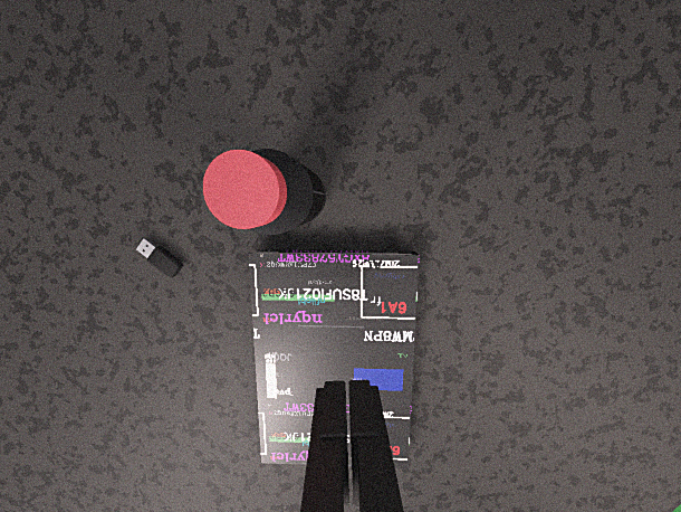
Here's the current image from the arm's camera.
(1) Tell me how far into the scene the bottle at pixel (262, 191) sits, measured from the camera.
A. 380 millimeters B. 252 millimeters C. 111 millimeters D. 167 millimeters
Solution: C
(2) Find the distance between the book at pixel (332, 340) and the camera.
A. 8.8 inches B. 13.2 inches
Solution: A
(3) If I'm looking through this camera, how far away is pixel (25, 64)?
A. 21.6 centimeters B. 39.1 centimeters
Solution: A
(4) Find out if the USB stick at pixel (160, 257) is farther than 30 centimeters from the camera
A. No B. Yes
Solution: A
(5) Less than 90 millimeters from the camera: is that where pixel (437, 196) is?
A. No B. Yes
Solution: A
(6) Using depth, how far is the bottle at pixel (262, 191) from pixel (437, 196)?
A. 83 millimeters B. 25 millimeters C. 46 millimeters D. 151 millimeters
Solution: D
